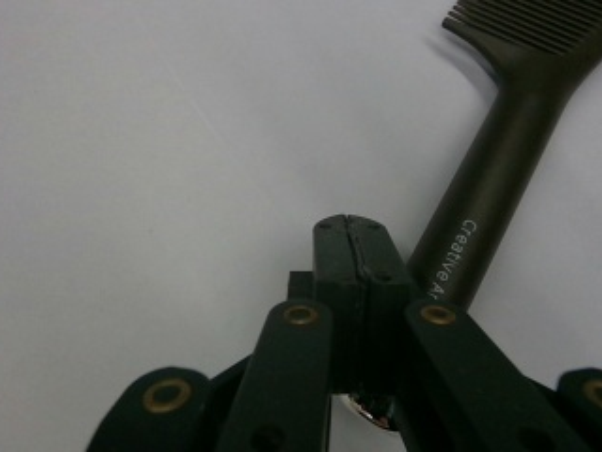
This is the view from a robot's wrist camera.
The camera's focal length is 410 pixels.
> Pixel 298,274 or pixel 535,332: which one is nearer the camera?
pixel 298,274
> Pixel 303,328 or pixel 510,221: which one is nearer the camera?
pixel 303,328
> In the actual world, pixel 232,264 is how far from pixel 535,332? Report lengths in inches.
3.5 inches
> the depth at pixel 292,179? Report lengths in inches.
4.9 inches
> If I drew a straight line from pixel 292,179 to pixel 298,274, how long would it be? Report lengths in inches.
1.7 inches
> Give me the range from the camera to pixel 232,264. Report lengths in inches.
4.7 inches
